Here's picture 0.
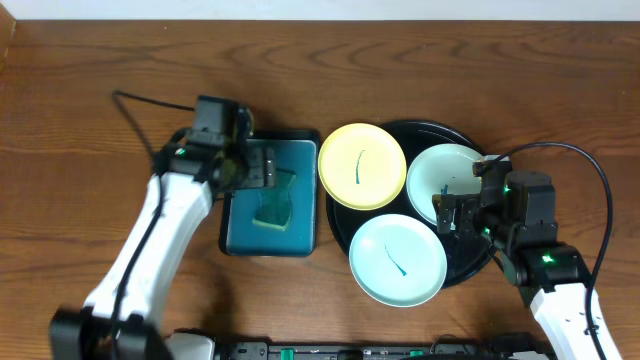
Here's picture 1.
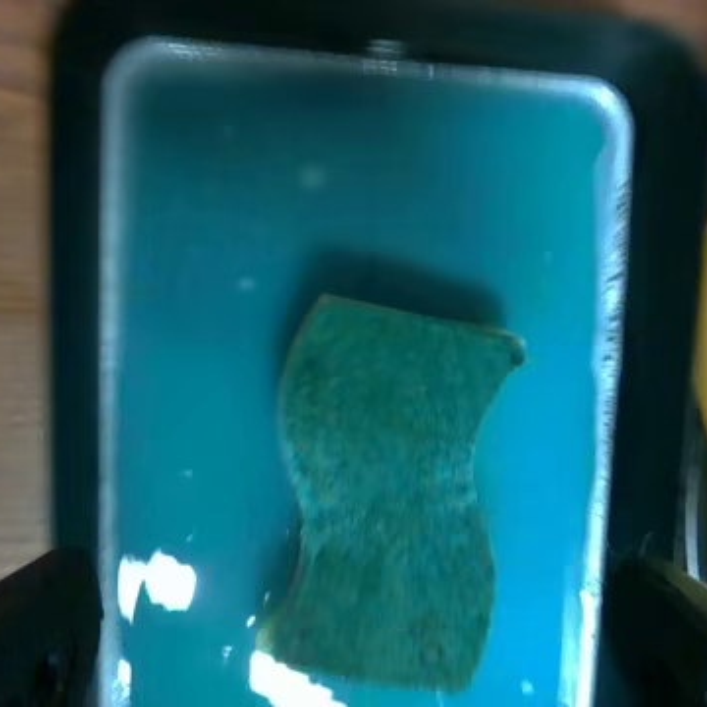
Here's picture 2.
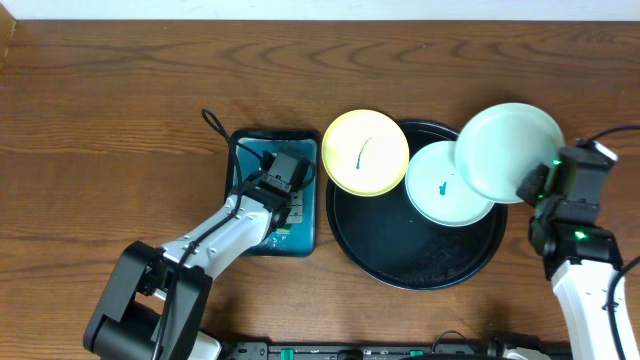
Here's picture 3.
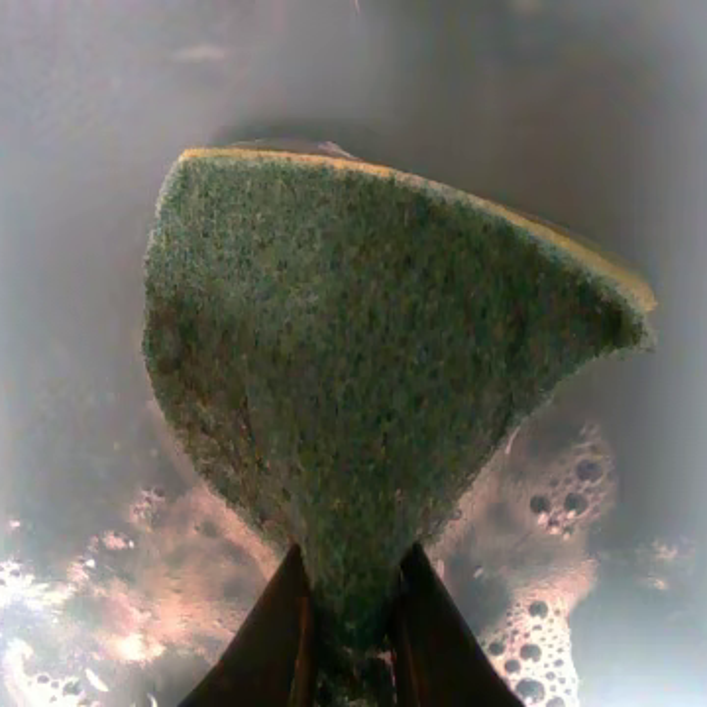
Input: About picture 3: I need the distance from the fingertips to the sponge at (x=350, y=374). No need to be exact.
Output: Around 0.03 m.
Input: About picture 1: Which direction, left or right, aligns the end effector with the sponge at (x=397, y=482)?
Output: Right.
